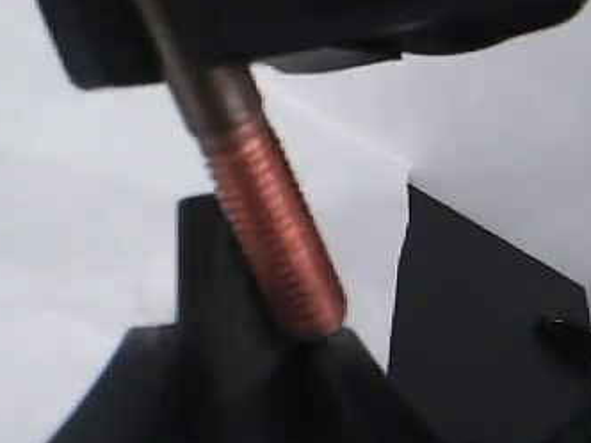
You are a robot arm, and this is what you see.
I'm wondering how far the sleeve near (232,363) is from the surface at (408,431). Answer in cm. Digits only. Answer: 3.0
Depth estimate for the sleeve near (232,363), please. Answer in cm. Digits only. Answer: 11.3
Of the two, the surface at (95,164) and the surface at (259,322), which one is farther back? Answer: surface at (95,164)
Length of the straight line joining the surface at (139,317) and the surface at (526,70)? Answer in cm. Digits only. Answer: 40.4
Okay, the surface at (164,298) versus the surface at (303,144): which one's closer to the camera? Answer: surface at (164,298)
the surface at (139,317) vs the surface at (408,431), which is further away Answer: surface at (139,317)
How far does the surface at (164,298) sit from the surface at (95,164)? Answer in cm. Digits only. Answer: 11.7
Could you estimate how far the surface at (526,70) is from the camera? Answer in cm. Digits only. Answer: 73.9
